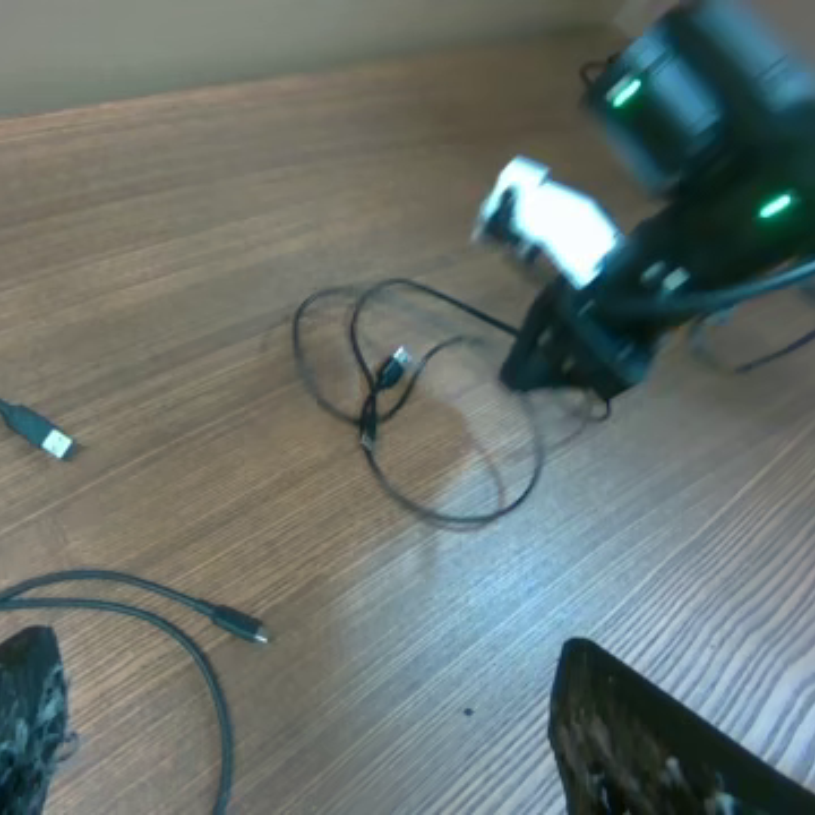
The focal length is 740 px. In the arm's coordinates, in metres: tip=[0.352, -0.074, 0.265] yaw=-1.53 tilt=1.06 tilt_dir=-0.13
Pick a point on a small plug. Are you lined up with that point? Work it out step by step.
Small plug: at (28, 422)
Spot straight below the gripper: below the image
Error right in the image ≈ -0.080 m
Error up in the image ≈ 0.184 m
Image right, in the arm's axes = (cos(yaw), sin(yaw)) = (cos(-1.53), sin(-1.53)) = (0.041, -0.999)
Image up, in the arm's axes = (-sin(yaw), cos(yaw)) = (0.999, 0.041)
Move = error right * image right + error up * image up = -0.080 * (0.041, -0.999) + 0.184 * (0.999, 0.041) = (0.181, 0.087) m
New position = tip + move = (0.352, -0.074) + (0.181, 0.087) = (0.533, 0.013) m
Length of the move = sqrt(0.181^2 + 0.087^2) = 0.201 m
Lined up (within 0.02 m)? 0.201 >= 0.02, so no
